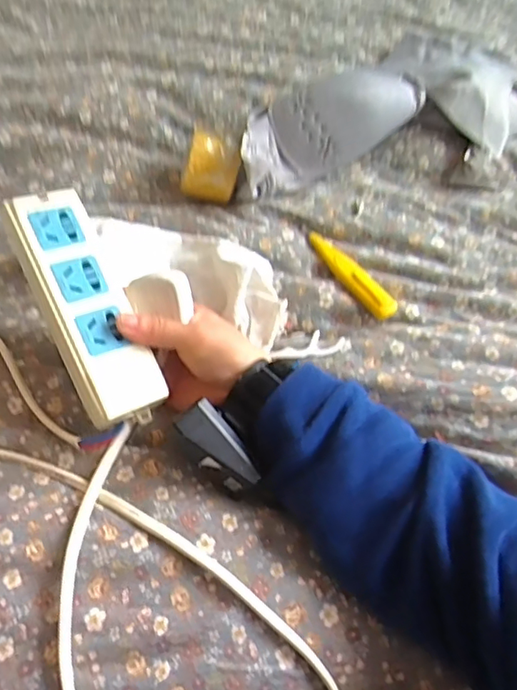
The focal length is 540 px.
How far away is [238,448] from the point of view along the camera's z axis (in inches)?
14.85

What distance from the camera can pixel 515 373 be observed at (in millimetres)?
422

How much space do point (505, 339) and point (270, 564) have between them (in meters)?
0.258

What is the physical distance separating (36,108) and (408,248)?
1.362 ft

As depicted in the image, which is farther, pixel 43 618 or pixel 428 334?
pixel 428 334

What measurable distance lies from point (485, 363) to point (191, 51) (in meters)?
0.497

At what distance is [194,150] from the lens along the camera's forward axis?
515 millimetres

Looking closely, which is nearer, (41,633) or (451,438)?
(41,633)

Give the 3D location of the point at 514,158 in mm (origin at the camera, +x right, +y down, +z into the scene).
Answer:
(263, -191, 555)

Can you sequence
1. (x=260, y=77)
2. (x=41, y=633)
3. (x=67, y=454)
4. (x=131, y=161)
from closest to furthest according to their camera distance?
(x=41, y=633) → (x=67, y=454) → (x=131, y=161) → (x=260, y=77)

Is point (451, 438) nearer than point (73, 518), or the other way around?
point (73, 518)

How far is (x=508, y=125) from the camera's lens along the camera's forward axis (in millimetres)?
562

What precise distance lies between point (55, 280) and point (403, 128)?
1.301ft

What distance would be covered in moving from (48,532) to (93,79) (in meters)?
0.487

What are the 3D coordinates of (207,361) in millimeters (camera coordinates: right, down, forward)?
(-37, 12, 394)

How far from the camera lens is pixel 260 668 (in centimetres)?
32.3

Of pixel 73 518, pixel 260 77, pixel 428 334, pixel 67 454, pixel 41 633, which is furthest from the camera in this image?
pixel 260 77

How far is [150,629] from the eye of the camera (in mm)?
327

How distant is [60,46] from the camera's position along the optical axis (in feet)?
2.162

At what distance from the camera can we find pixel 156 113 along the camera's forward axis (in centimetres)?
59.2

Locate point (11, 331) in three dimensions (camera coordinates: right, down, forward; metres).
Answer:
(-0.204, -0.012, 0.447)

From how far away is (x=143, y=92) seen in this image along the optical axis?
59.9 cm

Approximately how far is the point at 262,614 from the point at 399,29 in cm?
69.0
